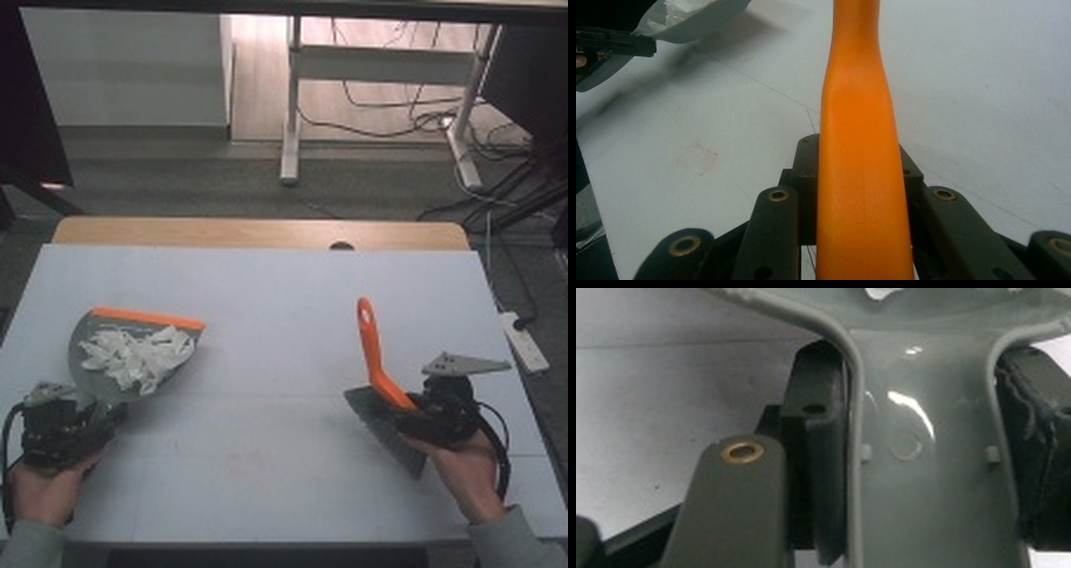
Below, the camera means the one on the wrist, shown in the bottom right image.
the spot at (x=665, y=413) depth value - 5.4 in
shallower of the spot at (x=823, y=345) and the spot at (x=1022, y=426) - the spot at (x=1022, y=426)
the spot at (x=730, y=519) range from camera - 2.6 in
